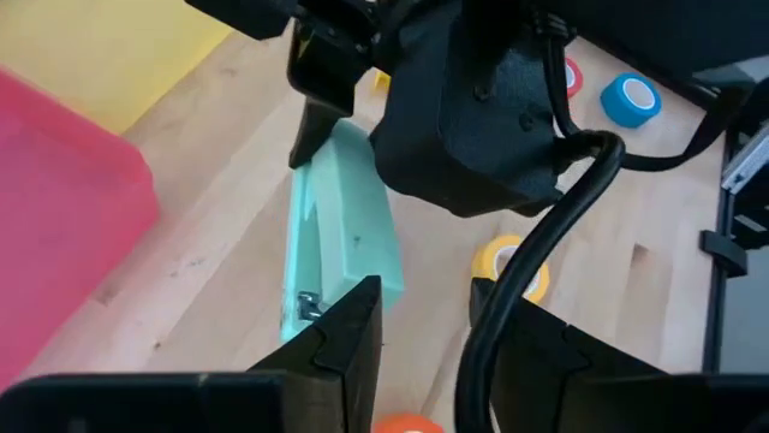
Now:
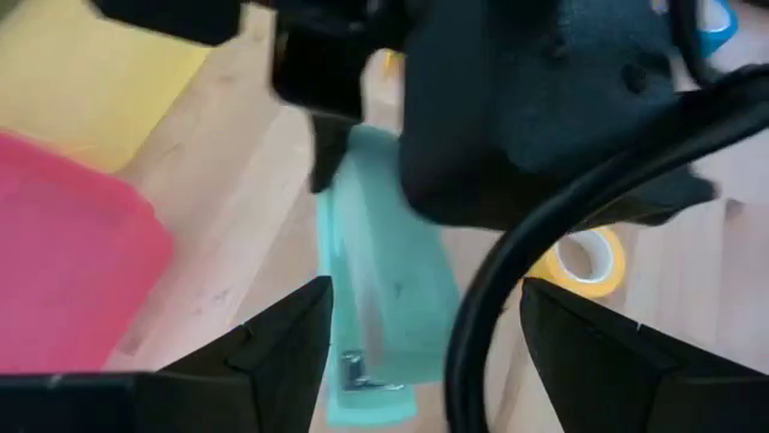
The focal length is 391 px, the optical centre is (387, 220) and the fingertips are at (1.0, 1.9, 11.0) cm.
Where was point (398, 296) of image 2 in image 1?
[356, 246]
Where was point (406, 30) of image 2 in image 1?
[396, 61]
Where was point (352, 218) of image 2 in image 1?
[325, 186]
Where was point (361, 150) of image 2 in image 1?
[340, 139]
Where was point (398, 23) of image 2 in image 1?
[392, 55]
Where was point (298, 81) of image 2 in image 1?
[307, 77]
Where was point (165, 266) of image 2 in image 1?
[149, 228]
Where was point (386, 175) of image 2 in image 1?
[358, 159]
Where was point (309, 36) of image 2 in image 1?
[324, 45]
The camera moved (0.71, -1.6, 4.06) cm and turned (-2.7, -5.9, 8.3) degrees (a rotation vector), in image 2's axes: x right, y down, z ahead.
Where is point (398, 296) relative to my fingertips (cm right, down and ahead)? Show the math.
In image 1: (356, 246)
Lens distortion: small
Without the rotation = (356, 246) rotated by (2.7, 5.9, -8.3) degrees = (399, 229)
Parallax in y = 229 - 296 = -67 px
Pixels from centre = 229 - 220 = 9 px
Depth = (focal length · move down - pixels from centre · move ahead) / parallax = (391 · (-1.6) - 9 · 4.06) / (-67) = (-625.6 - 36.54) / (-67) = -662.14 / (-67) = 9.9 cm
Right of the camera = (x - centre x) · depth / focal length = (398 - 387) · 9.9 / 391 = 0.3 cm
Down from the camera = (y - centre y) · depth / focal length = (296 - 220) · 9.9 / 391 = 1.9 cm
From the fingertips = (right, down, depth) - fingertips = (0.3, 1.9, 9.9) - (1.0, 1.9, 11.0) = (-0.7, 0.0, -1.1) cm
Between the fingers? yes
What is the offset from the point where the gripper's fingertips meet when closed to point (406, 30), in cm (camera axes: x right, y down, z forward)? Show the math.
In image 1: (396, 61)
Lens distortion: small
Without the rotation = (396, 61) rotated by (2.7, 5.9, -8.3) degrees = (412, 36)
Parallax in x = 412 - 406 = 6 px, too small to triangulate
Estimated depth ≈ 10.4 cm
Right of the camera = (x - centre x) · depth / focal length = (406 - 387) · 10.4 / 391 = 0.5 cm
Down from the camera = (y - centre y) · depth / focal length = (30 - 220) · 10.4 / 391 = -5.1 cm
From the fingertips = (right, down, depth) - fingertips = (0.5, -5.1, 10.4) - (1.0, 1.9, 11.0) = (-0.5, -7.0, -0.6) cm
Between the fingers? no
